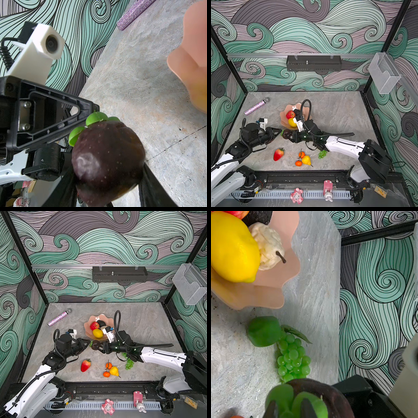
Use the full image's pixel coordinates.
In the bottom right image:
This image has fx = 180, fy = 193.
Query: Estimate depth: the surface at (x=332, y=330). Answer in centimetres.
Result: 71.6 cm.
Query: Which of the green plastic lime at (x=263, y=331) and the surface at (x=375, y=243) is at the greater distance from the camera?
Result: The surface at (x=375, y=243).
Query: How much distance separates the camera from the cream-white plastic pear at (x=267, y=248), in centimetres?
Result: 23.2 cm.
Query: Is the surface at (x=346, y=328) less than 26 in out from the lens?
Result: No.
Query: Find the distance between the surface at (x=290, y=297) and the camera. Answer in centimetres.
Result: 43.8 cm.
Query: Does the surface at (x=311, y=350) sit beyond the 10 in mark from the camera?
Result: Yes.
